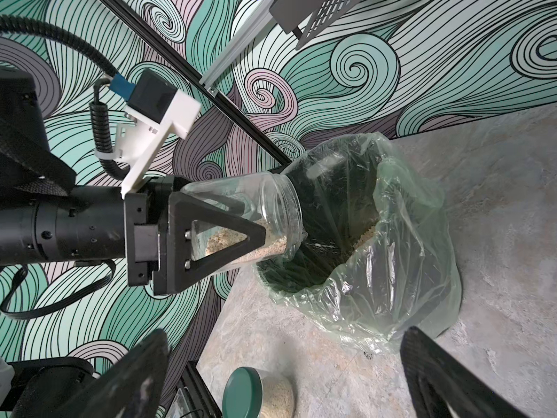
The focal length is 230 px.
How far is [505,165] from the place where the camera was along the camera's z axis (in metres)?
0.379

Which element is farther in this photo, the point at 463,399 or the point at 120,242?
the point at 120,242

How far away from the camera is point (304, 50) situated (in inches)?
20.59

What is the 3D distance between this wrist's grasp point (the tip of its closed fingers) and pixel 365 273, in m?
0.115

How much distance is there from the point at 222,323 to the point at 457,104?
0.767 meters

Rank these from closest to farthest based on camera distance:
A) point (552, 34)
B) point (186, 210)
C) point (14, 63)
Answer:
point (186, 210)
point (552, 34)
point (14, 63)

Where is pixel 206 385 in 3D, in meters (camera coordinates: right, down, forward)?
(-0.187, 0.431, 0.619)

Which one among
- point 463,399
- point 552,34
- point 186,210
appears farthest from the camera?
point 552,34

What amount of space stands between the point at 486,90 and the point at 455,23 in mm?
132

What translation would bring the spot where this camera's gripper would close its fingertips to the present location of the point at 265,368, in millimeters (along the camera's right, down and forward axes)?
(-28, 273, 418)

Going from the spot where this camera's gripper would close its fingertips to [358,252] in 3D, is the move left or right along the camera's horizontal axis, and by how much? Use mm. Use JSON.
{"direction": "right", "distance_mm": 65}

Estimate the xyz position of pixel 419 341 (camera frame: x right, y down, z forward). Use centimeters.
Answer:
(5.1, 4.5, 8.5)

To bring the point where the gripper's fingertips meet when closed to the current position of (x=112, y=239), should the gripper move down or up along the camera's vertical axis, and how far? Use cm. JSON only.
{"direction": "up", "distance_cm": 2.9}

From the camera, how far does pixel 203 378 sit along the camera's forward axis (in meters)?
0.644

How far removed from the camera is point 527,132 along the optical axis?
14.94 inches

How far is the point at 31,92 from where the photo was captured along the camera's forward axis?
0.146 m

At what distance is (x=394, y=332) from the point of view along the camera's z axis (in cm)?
19.6

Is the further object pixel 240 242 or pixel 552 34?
pixel 552 34

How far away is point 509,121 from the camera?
40.9 cm

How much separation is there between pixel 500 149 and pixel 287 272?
412mm

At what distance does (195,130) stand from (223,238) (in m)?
0.651

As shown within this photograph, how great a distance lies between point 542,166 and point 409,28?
291 mm

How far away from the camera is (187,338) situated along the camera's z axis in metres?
0.754

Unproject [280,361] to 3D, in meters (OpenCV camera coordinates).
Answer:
(0.005, 0.297, 0.495)

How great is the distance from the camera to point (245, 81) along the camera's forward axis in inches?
26.67

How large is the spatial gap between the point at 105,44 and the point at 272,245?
72.4 centimetres
